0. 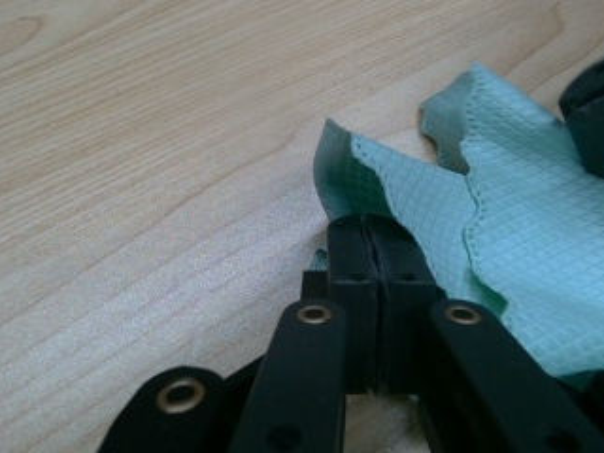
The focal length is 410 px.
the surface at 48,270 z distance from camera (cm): 11.3
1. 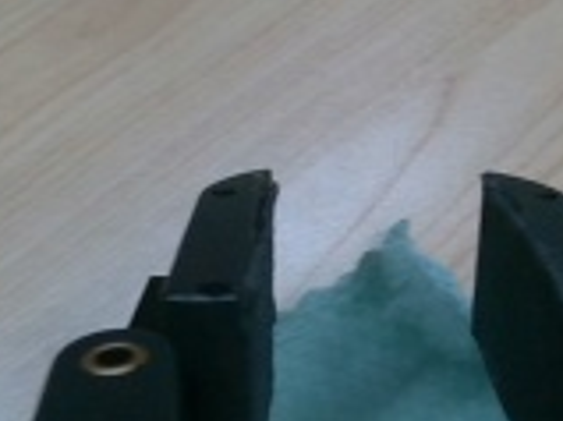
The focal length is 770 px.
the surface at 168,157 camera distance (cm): 15.7
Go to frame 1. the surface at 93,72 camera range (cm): 16.6
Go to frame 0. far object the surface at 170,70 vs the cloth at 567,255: surface at 170,70
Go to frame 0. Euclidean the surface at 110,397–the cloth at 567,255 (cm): 11.5
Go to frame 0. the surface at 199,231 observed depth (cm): 11.9
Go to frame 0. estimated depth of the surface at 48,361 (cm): 10.3
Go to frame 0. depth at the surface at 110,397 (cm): 10.0
